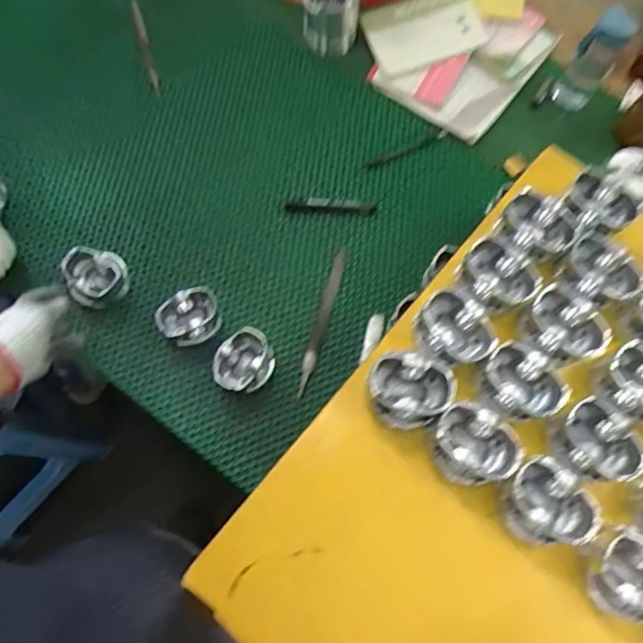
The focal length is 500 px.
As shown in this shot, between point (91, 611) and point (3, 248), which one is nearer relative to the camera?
point (91, 611)

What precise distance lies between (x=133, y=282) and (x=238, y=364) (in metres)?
0.202

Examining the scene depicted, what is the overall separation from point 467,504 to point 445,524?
0.101 ft

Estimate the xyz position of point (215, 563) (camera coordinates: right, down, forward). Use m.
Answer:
(-0.100, 0.228, 0.468)

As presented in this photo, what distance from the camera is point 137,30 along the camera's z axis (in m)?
0.723

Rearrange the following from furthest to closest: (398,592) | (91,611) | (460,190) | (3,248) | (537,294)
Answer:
(460,190) > (3,248) > (537,294) > (398,592) > (91,611)

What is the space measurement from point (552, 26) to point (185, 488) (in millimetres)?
1440

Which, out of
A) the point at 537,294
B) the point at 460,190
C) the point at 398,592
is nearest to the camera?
the point at 398,592

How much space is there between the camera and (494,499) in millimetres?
509

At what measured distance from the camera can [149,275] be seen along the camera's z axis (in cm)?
73.3

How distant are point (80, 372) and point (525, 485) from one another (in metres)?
1.002

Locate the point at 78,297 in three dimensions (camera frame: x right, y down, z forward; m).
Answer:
(-0.336, -0.033, 0.689)

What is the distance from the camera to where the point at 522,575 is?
1.609 feet

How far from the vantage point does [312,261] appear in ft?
2.484

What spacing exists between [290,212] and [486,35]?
1.572ft

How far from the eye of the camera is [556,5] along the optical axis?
91.8 cm

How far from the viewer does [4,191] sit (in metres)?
0.728

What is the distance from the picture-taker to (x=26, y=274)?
27.78 inches

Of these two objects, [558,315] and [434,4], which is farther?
[434,4]

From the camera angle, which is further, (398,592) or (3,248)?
(3,248)

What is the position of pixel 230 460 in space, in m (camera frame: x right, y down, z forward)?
(-0.121, 0.184, 0.661)

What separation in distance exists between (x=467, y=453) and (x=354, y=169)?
1.668ft

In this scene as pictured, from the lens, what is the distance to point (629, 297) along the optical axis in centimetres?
52.5
